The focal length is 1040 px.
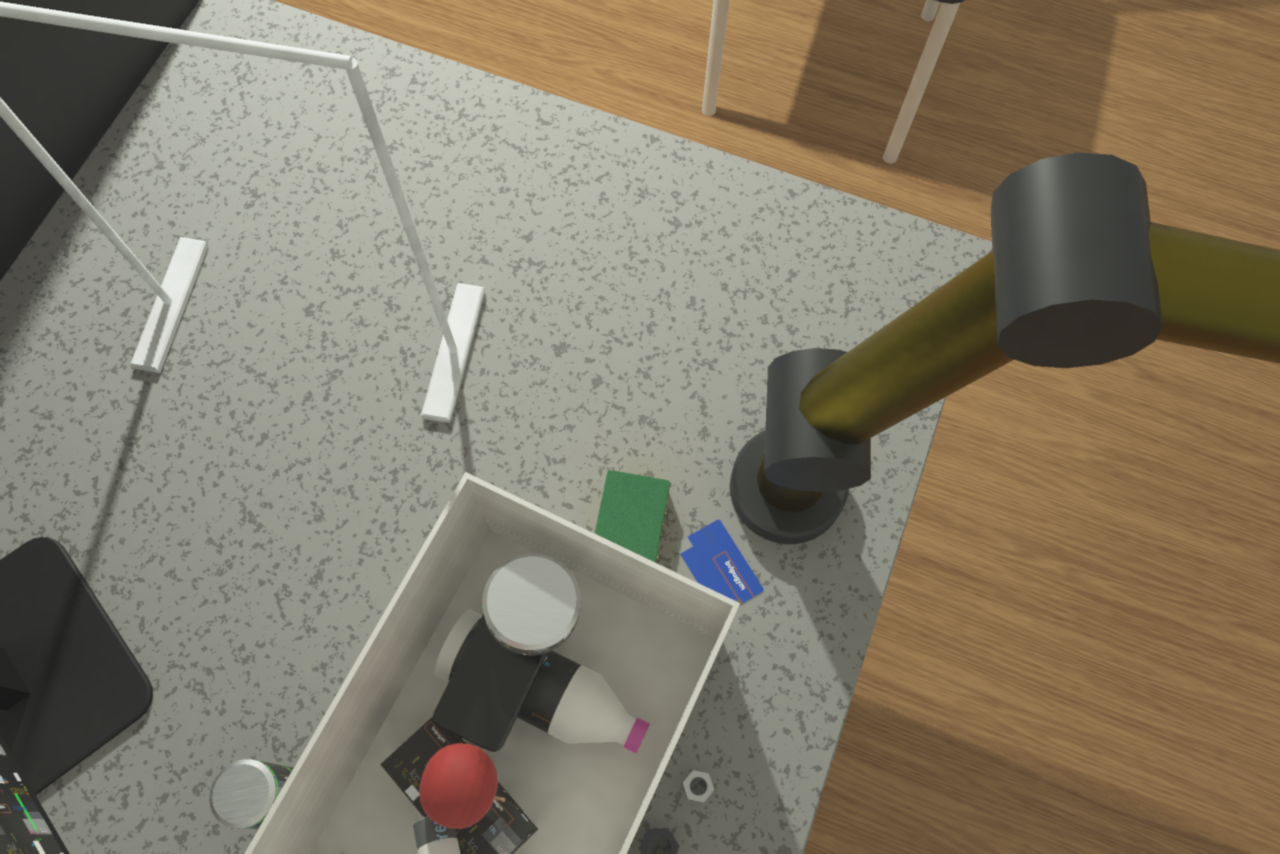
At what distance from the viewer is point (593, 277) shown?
116.2 cm

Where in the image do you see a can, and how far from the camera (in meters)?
[246,792], 0.836 meters

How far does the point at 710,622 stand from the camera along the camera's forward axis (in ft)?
3.138

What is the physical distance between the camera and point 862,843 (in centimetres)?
162.8

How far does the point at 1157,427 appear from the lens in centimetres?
188.9

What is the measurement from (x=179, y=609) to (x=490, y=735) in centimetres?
35.8

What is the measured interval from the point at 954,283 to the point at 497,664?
510mm

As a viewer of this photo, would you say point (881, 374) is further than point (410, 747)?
No

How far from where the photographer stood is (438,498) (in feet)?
3.499

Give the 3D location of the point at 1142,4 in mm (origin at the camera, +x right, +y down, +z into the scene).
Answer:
(1087, -914, 2246)

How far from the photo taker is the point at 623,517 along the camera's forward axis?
3.371 ft

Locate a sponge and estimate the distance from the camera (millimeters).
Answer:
[633,512], 1029 millimeters

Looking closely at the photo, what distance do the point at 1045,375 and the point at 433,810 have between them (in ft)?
4.872

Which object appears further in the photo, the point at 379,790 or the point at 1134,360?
the point at 1134,360

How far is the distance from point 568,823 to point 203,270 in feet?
2.344

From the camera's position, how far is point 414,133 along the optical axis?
1229 mm

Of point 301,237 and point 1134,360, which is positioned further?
point 1134,360

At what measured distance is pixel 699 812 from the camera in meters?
0.960

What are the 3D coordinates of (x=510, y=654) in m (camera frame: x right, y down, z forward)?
(-0.115, 0.202, 0.923)
